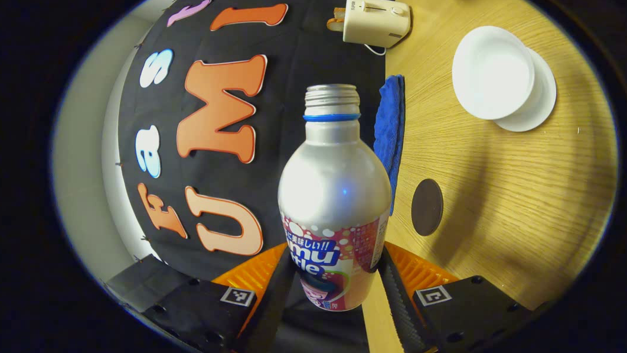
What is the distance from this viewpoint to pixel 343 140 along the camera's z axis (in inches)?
3.27

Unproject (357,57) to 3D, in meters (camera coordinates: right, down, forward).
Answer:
(0.125, -0.413, 0.457)

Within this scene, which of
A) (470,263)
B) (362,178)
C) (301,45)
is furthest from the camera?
(301,45)

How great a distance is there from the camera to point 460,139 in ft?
0.613

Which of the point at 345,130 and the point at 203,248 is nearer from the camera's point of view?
the point at 345,130

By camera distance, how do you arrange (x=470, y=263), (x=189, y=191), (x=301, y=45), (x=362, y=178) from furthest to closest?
(x=189, y=191) → (x=301, y=45) → (x=470, y=263) → (x=362, y=178)

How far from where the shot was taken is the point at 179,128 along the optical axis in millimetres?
487

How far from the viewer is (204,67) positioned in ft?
1.444

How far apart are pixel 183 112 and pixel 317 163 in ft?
2.088

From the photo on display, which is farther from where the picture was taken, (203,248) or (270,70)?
(203,248)

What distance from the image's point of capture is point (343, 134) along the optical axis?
8.2 centimetres

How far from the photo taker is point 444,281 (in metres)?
0.068

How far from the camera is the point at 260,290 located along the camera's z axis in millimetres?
78

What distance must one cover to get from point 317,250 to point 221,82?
0.584m

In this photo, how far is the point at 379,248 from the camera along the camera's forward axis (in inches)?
3.85

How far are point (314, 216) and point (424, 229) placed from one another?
0.282m

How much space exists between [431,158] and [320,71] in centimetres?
41.3

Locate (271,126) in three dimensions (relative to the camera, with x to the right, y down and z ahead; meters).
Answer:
(-0.119, -0.154, 0.497)

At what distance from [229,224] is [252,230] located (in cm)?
8.8

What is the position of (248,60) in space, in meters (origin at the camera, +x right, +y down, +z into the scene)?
(-0.207, -0.389, 0.445)

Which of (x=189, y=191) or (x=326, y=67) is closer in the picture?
(x=326, y=67)

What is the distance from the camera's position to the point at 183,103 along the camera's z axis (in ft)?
1.556
